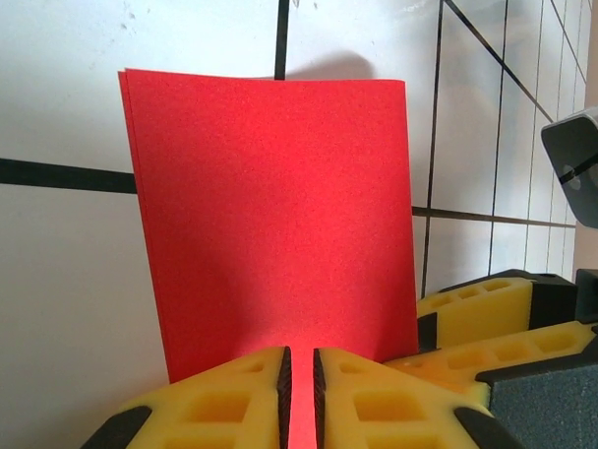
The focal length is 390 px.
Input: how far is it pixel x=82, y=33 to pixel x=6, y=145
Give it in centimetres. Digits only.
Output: 2.4
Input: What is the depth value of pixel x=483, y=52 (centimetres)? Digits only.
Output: 22.2
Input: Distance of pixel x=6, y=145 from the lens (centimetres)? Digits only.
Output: 6.1
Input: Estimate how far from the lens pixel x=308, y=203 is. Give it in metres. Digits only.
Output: 0.113
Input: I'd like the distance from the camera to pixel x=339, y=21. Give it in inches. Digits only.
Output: 4.8
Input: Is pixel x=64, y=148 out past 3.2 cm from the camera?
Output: yes
